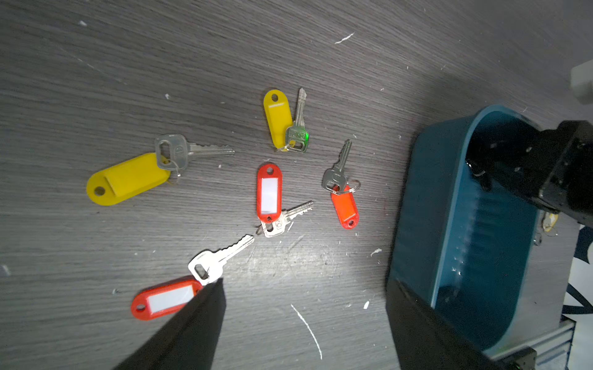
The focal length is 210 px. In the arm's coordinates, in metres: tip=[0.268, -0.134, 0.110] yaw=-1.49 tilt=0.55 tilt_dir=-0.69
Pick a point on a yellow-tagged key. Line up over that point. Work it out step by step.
Yellow-tagged key: at (118, 182)
Where the gripper would land: (257, 231)
Gap right in the image ≈ -0.094 m
Gap up in the image ≈ 0.045 m
Image right, in the arm's axes = (cos(yaw), sin(yaw)) = (cos(-1.49), sin(-1.49)) = (0.081, -0.997)
Image up, in the arm's axes = (-sin(yaw), cos(yaw)) = (0.997, 0.081)
Move = gap right * image right + gap up * image up = -0.094 * (0.081, -0.997) + 0.045 * (0.997, 0.081) = (0.037, 0.097) m
Goal = tip + move = (0.268, -0.134) + (0.037, 0.097) = (0.305, -0.037) m
Distance to move = sqrt(0.037^2 + 0.097^2) = 0.104 m
Lined up before moving (within 0.02 m)? 0.104 >= 0.02, so no
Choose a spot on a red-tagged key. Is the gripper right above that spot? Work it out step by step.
Red-tagged key: at (268, 174)
Where the gripper would land: (257, 231)
Gap right in the image ≈ 0.011 m
Gap up in the image ≈ 0.047 m
Image right, in the arm's axes = (cos(yaw), sin(yaw)) = (cos(-1.49), sin(-1.49)) = (0.081, -0.997)
Image up, in the arm's axes = (-sin(yaw), cos(yaw)) = (0.997, 0.081)
Move = gap right * image right + gap up * image up = 0.011 * (0.081, -0.997) + 0.047 * (0.997, 0.081) = (0.048, -0.007) m
Goal = tip + move = (0.268, -0.134) + (0.048, -0.007) = (0.316, -0.141) m
Distance to move = sqrt(0.048^2 + (-0.007)^2) = 0.049 m
Lined up (within 0.02 m)? 0.049 >= 0.02, so no
